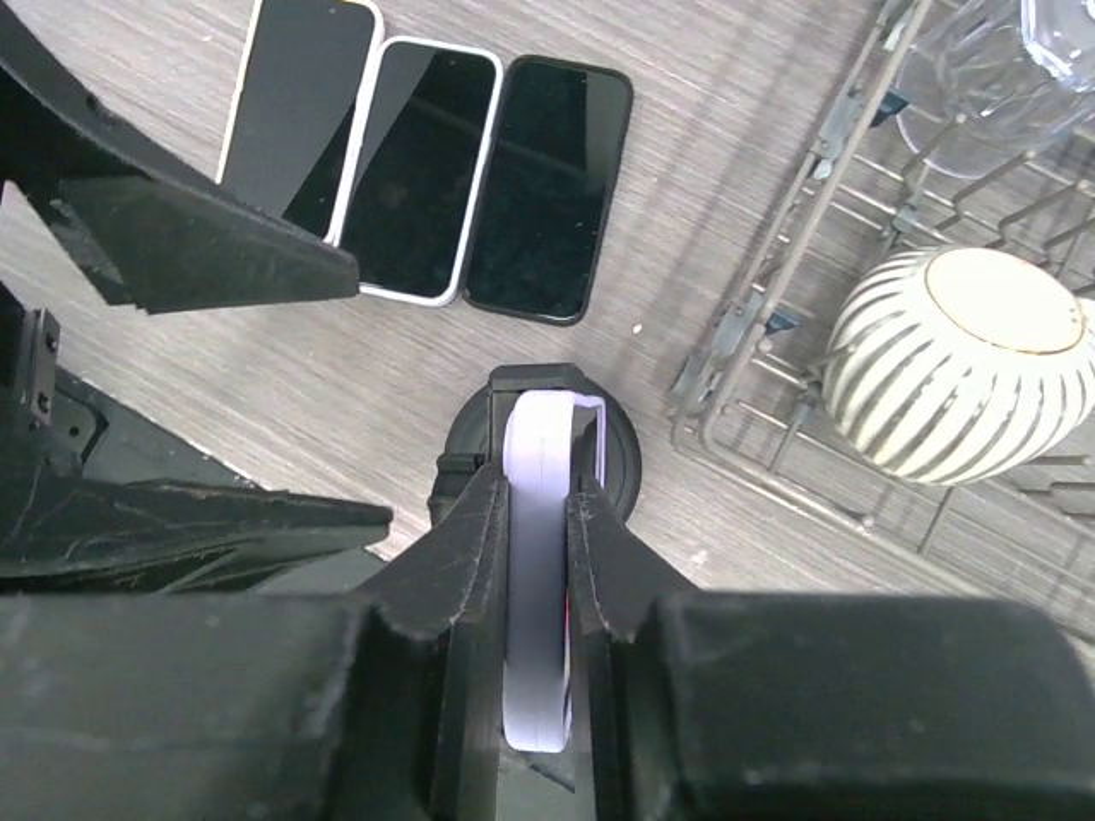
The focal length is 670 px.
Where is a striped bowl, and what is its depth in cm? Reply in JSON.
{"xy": [960, 363], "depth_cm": 24.5}
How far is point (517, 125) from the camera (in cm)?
38.0
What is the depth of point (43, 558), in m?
0.11
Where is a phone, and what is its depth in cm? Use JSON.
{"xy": [565, 112], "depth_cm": 37.9}
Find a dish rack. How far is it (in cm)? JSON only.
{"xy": [1013, 537], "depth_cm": 37.3}
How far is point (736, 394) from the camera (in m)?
0.38
